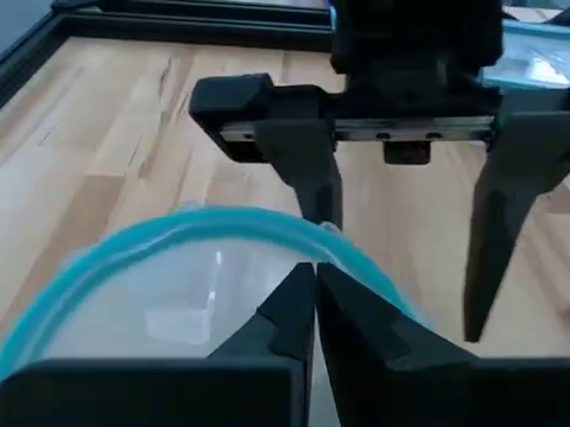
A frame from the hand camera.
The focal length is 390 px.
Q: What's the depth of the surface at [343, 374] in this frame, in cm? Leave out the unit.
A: 7.8
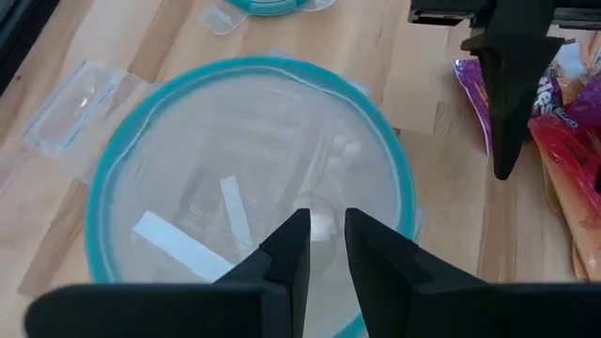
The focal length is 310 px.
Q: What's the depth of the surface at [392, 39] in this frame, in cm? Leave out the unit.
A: 28.9
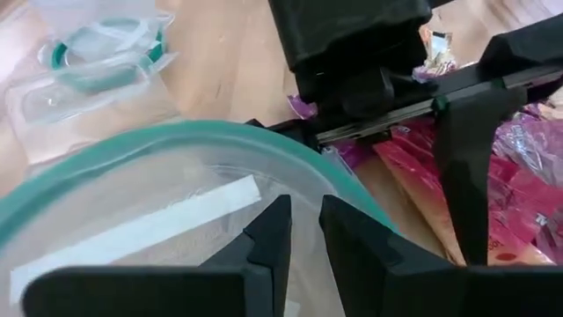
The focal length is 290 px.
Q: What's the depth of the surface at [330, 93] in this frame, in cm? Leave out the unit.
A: 13.0
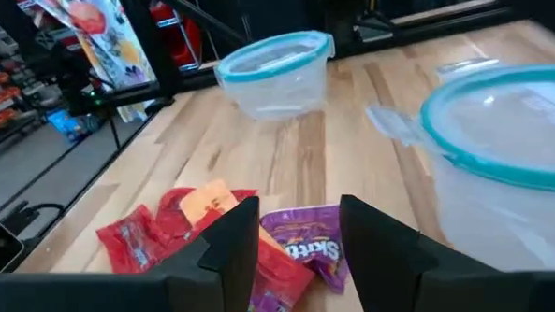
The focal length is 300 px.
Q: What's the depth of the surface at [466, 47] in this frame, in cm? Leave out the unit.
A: 46.6
